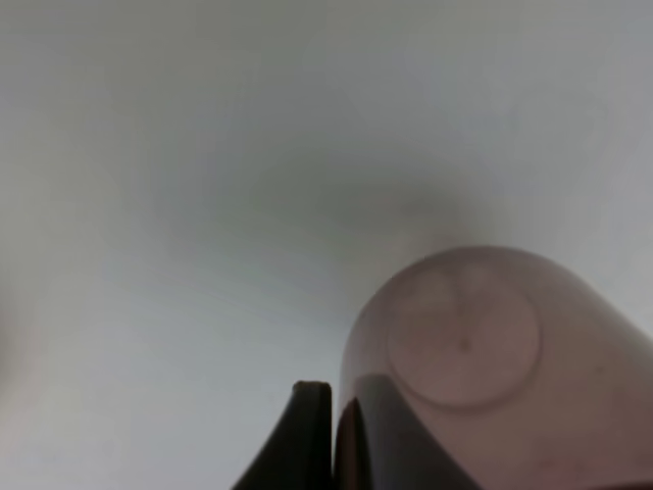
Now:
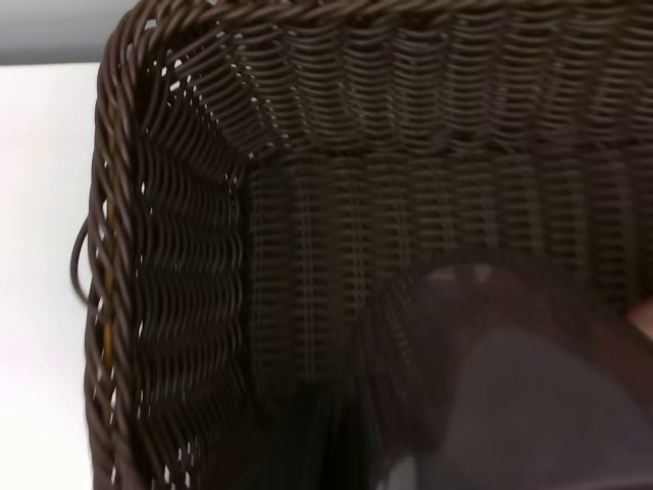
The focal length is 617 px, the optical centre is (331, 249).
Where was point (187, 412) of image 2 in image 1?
out of view
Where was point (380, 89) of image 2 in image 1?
out of view
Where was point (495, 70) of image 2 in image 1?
out of view
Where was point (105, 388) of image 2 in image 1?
out of view
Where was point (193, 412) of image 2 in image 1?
out of view
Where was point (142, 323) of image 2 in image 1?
out of view
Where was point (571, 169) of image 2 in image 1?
out of view
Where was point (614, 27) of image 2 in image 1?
out of view
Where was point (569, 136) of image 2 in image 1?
out of view
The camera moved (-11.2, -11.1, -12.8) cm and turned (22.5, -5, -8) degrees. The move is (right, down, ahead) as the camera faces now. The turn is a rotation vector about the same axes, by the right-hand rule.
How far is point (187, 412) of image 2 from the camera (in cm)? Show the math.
In image 1: out of view, so can't triangulate
Depth by eye ≈ 24.4 cm
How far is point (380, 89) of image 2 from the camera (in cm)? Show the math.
In image 1: out of view, so can't triangulate
Depth by eye ≈ 26.7 cm
